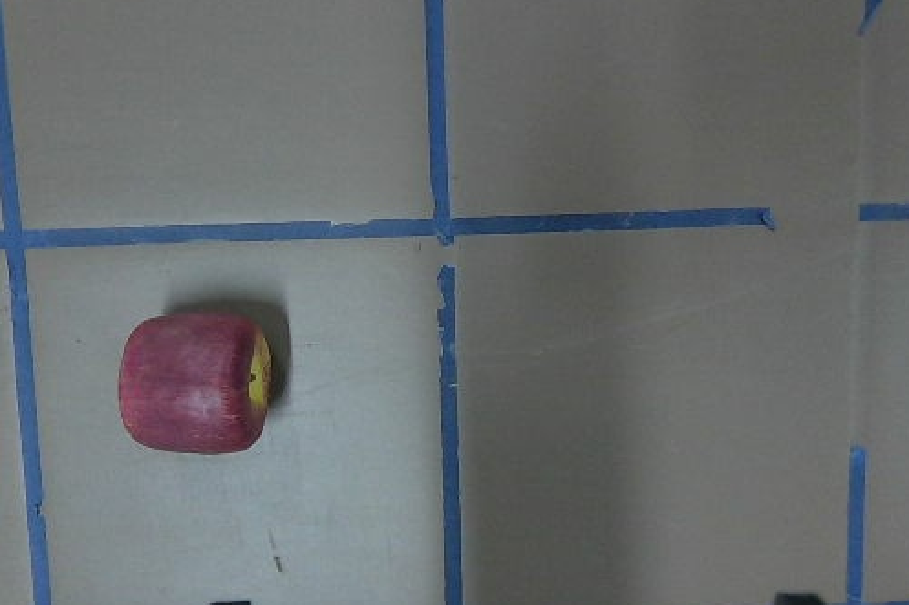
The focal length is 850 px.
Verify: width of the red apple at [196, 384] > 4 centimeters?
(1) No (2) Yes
(2)
